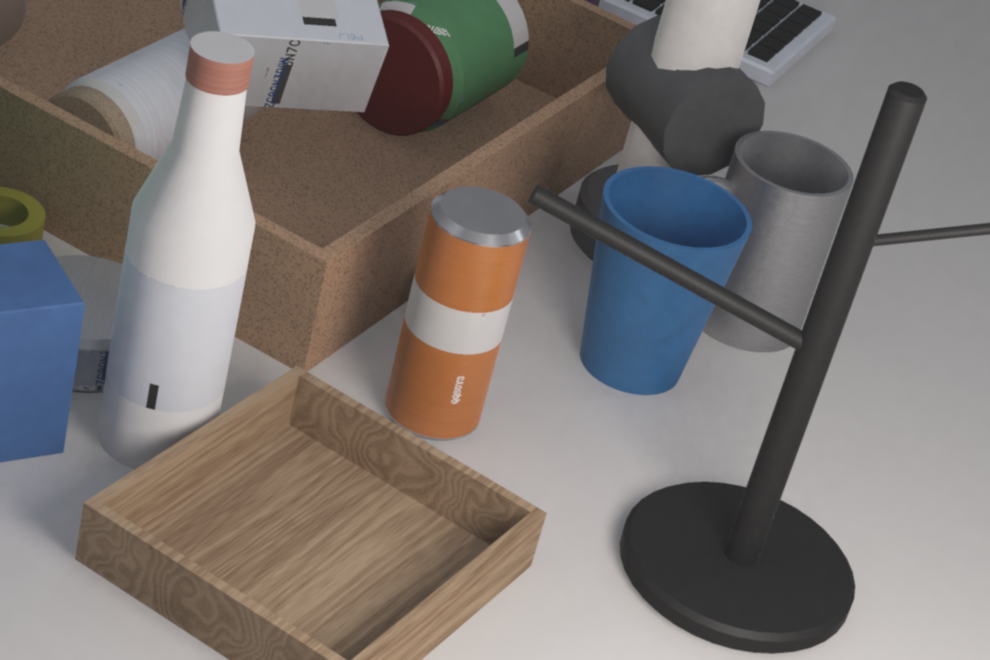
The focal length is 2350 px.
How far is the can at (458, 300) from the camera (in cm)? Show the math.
Real span ≈ 14.0 cm
Edges: (422, 438), (488, 189)
Apparent span = √((488 − 422)² + (438 − 189)²) = 258 px
Distance from the camera = focal length × real span / apparent span = 2350 × 14.0 / 258 = 127.5 cm
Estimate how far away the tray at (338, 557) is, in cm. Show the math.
Real span ≈ 16.8 cm
Edges: (161, 453), (458, 627)
Apparent span = √((458 − 161)² + (627 − 453)²) = 344 px
Distance from the camera = focal length × real span / apparent span = 2350 × 16.8 / 344 = 114.8 cm
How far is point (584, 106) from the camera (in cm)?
147.1
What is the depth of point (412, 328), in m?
1.231
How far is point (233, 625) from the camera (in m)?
1.079
